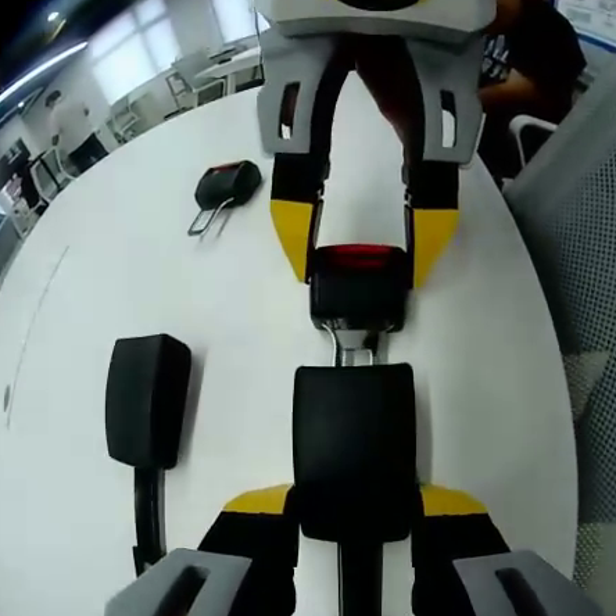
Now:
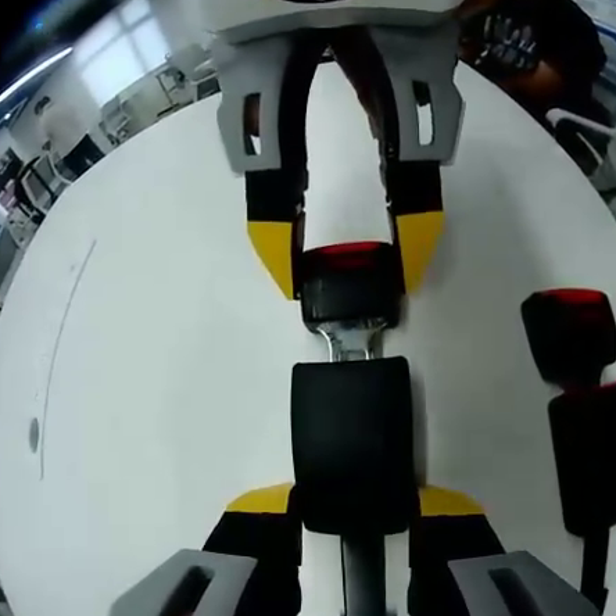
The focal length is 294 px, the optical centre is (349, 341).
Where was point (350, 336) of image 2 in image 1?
moved
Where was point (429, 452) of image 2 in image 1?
[203, 406]
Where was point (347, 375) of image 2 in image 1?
moved
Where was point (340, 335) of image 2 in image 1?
moved
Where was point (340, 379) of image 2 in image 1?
moved
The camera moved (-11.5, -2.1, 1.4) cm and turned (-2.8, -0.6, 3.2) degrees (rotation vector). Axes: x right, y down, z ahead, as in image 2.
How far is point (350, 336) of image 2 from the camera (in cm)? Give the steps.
Match in image 1: it moved, so can't triangulate
Depth ≈ 14.6 cm
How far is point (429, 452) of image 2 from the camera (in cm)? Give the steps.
Match in image 1: (203, 406)
Lens distortion: too large to triangulate
Depth ≈ 13.1 cm
